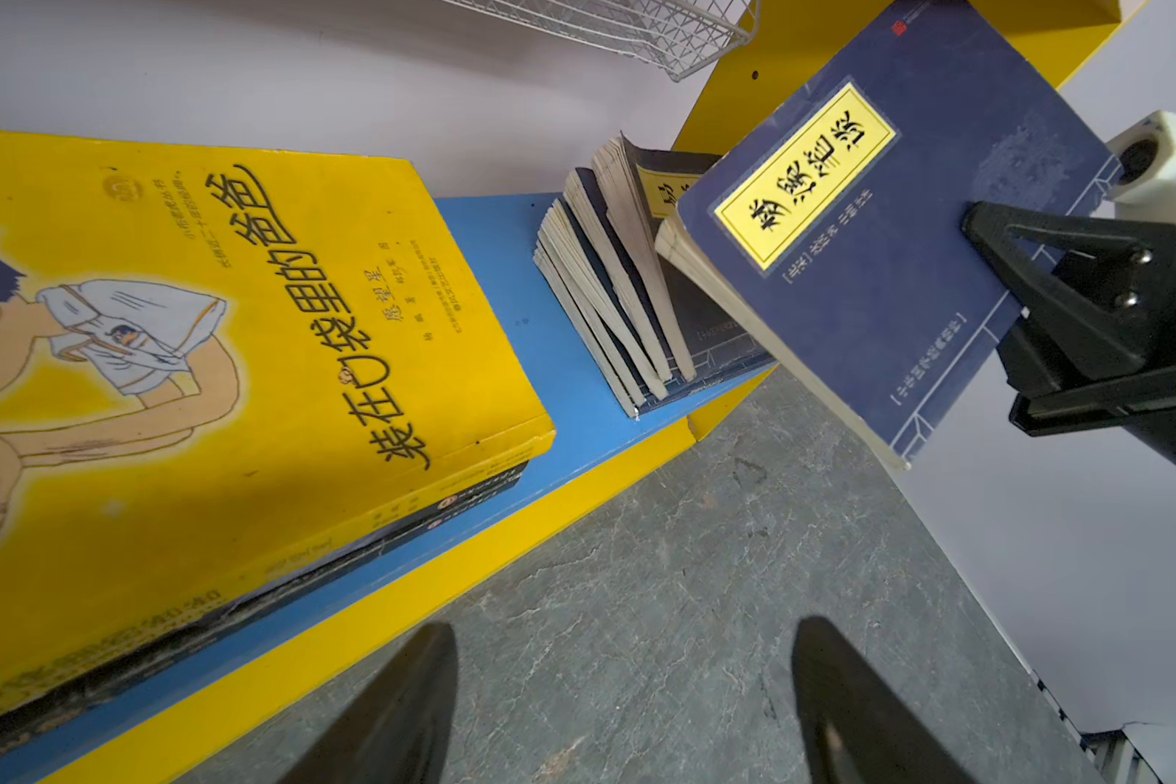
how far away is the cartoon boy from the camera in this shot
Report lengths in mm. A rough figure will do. 146 mm
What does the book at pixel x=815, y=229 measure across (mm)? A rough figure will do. 128 mm
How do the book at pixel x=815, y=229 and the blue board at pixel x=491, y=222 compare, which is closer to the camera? The book
